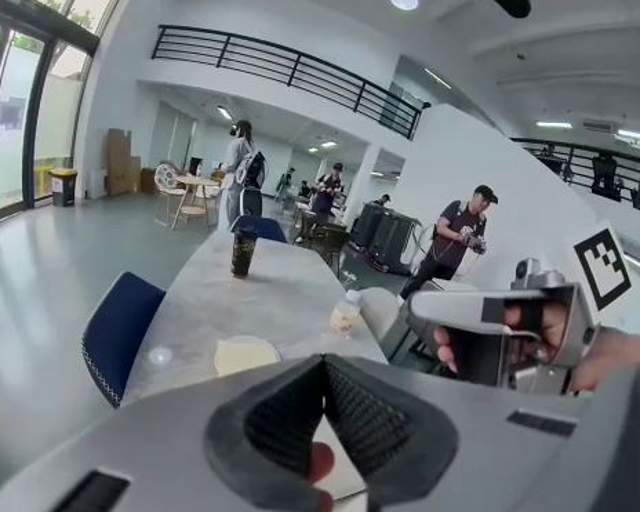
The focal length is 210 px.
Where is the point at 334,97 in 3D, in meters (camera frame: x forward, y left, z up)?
(3.490, -0.273, 3.145)

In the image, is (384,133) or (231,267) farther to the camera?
(384,133)

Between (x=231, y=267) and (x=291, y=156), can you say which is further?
(x=291, y=156)

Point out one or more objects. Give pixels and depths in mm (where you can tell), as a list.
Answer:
- blue chair [119,333]
- dark cup [243,253]: 709 mm

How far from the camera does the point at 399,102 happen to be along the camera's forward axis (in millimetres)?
3729

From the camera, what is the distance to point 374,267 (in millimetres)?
3319

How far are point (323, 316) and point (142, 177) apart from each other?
4931 mm

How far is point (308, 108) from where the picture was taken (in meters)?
3.48

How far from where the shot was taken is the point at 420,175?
3589 mm

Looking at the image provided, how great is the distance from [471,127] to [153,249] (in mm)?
5013

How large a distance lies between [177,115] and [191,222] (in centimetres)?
350.6

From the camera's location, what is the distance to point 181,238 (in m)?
2.45

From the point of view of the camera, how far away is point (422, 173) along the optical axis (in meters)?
3.54

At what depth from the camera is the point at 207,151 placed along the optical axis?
4.99 m

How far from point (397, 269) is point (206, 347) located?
320.0cm

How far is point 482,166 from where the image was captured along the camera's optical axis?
8.453ft

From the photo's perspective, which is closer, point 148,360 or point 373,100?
point 148,360

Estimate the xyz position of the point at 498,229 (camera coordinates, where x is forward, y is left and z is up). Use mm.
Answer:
(2357, -2507, 357)
